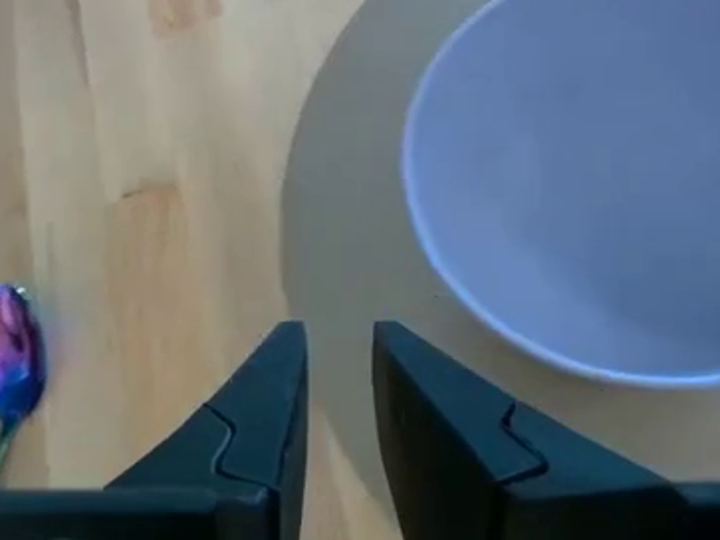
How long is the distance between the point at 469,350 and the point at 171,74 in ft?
0.71

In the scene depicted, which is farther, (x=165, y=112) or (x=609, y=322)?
(x=165, y=112)

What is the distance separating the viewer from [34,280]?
1.070 ft

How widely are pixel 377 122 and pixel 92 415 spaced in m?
0.20

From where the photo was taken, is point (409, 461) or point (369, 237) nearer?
point (409, 461)

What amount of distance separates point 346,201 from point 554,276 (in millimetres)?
99

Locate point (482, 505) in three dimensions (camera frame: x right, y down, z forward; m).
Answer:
(0.013, 0.025, 0.071)

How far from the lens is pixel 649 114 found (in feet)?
0.88

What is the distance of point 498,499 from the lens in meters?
0.07

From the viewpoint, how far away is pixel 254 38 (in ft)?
1.13

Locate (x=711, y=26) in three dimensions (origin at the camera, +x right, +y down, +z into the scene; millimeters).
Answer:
(123, -86, 238)

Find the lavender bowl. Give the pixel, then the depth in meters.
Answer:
(671, 161), 0.269 meters

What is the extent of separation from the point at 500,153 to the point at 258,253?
0.12m

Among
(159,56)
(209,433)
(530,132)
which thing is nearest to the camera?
(209,433)

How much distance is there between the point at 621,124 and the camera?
10.70 inches

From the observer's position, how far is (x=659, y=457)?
0.25 meters

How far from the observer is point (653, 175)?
0.891ft

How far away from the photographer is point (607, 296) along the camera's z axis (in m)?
0.26
